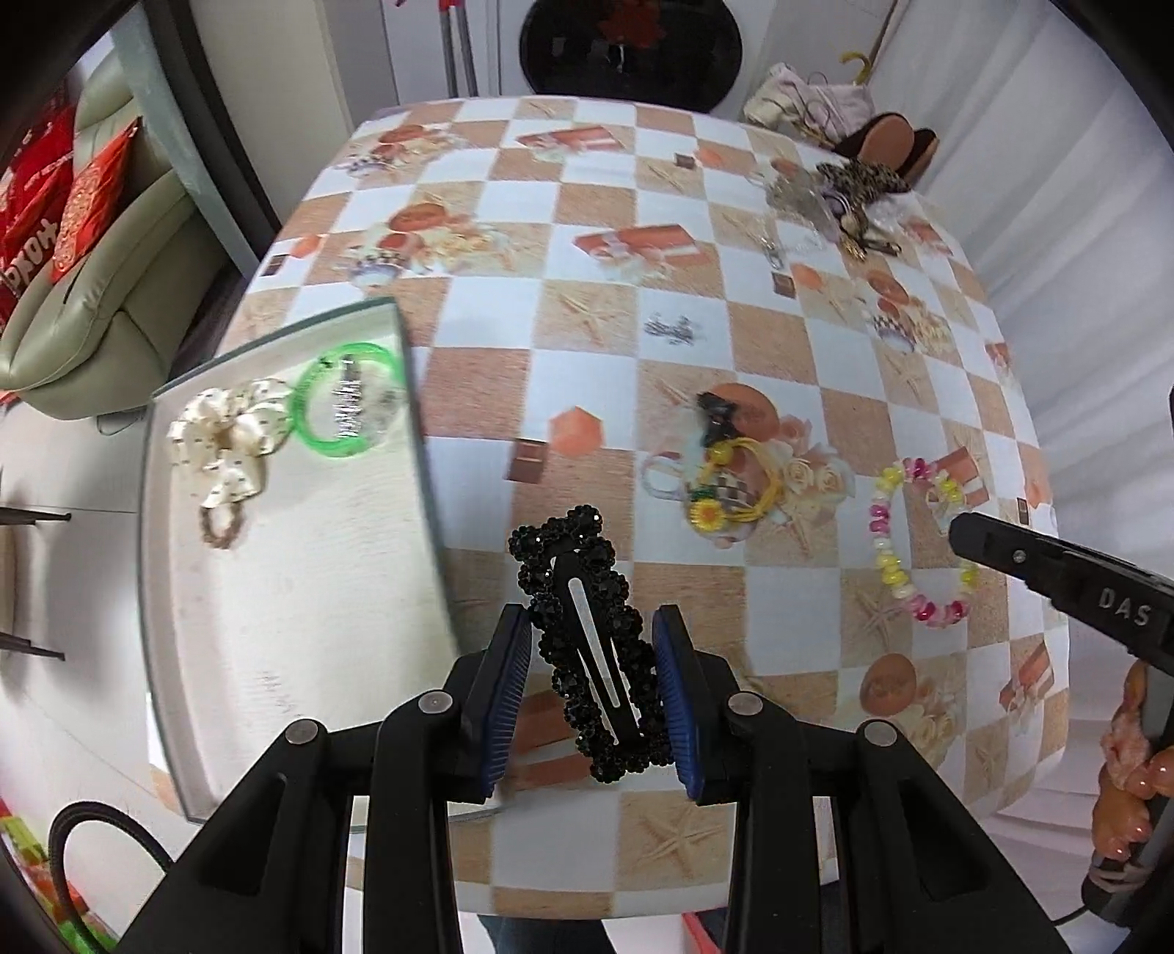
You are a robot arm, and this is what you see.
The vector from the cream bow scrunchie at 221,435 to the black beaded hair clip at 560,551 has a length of 0.245 metres.
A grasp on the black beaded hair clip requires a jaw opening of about 0.027 metres.
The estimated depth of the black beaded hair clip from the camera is 0.125 metres.
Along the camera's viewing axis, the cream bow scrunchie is 0.211 metres out.
